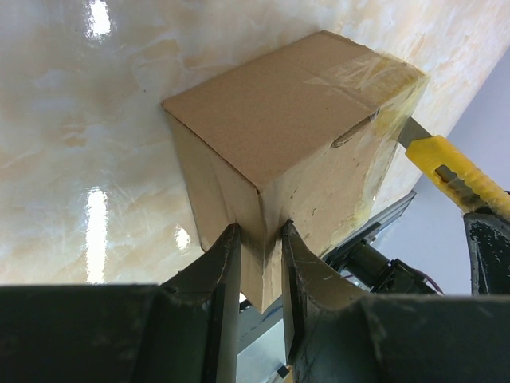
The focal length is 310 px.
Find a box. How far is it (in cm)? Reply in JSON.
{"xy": [285, 137], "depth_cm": 11.4}
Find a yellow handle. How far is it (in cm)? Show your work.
Location: (429, 153)
Endpoints: (447, 195), (474, 165)
Apparent size = √((474 - 447)² + (195 - 165)²) = 40 px
True size ≈ 2.0 cm
Distance = focal length · true size / apparent size = 310 · 2.0 / 40 = 15.5 cm
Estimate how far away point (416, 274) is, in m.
0.492
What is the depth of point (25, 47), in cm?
8.4
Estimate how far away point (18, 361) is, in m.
0.030
